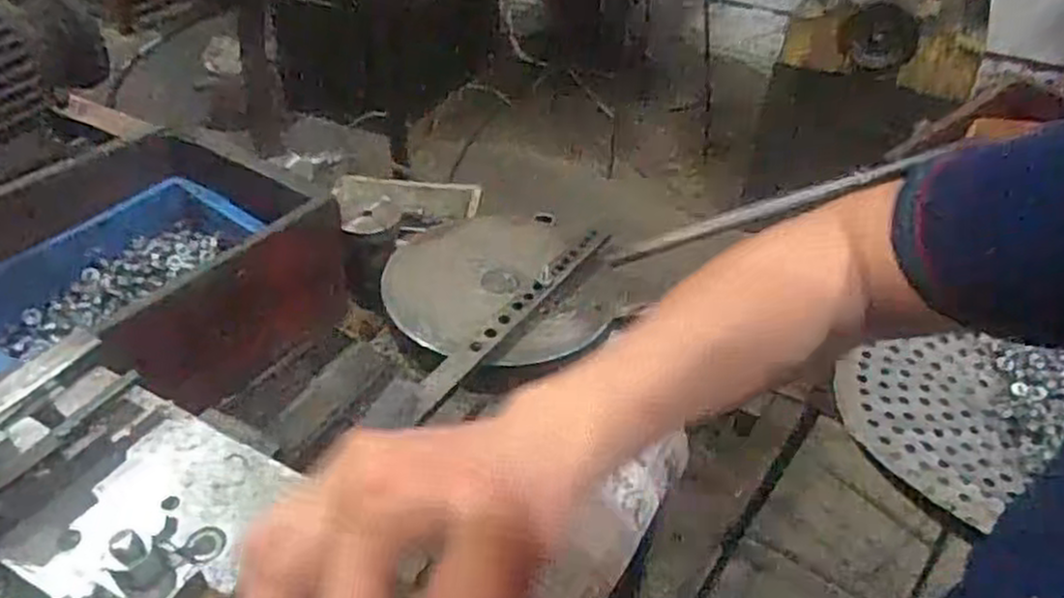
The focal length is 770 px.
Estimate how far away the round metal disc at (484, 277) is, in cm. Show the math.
Edge pixels: (380, 296), (617, 296)
Actual span ≈ 19.3 cm
Apparent span = 617 - 380 = 237 px
Distance from the camera = focal length × actual span / apparent span = 770 × 19.3 / 237 = 62.7 cm
